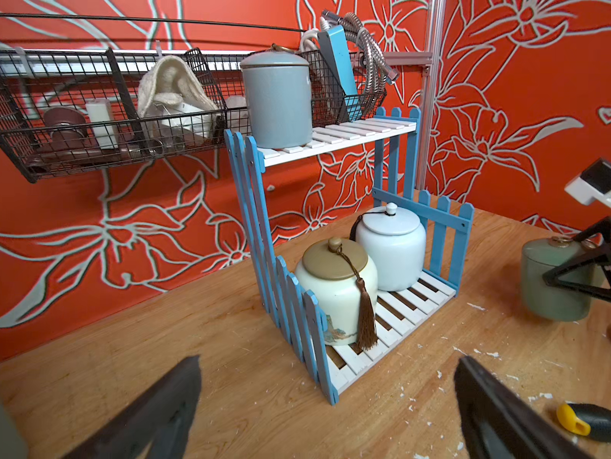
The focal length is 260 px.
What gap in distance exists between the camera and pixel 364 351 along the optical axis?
36.3 centimetres

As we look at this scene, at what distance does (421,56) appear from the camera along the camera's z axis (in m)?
0.742

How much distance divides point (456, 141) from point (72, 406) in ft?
3.378

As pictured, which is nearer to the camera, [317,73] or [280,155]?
[280,155]

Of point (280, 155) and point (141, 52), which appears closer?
point (280, 155)

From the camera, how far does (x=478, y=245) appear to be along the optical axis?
571 millimetres

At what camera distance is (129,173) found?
473 millimetres

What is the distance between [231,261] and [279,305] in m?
0.292

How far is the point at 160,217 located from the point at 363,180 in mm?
567

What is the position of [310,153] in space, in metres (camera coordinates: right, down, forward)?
(0.008, -0.088, 0.313)

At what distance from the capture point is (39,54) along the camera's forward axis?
345 millimetres

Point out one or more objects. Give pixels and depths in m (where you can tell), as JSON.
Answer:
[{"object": "upright sage green canister", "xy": [551, 302], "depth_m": 0.338}, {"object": "blue-and-white shelf", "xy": [366, 129]}, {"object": "grey-blue tea canister", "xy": [277, 103], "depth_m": 0.281}]

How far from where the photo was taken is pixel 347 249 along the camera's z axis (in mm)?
377

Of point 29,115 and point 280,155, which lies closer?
point 280,155

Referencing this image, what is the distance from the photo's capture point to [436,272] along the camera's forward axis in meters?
0.476

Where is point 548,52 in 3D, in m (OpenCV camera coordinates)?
(0.575, -0.390, 0.553)

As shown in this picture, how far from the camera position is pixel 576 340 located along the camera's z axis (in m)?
0.352

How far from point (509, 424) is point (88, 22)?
581mm
